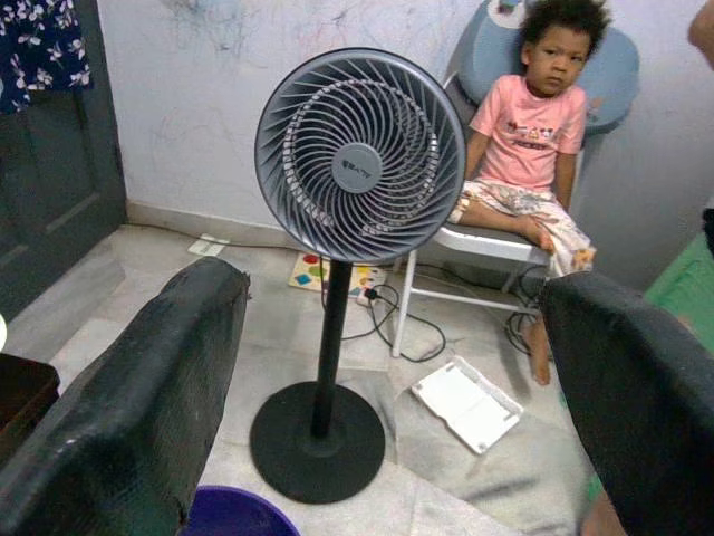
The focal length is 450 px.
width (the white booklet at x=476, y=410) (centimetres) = 21
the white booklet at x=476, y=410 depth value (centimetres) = 109
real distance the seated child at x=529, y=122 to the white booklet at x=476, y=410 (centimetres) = 72
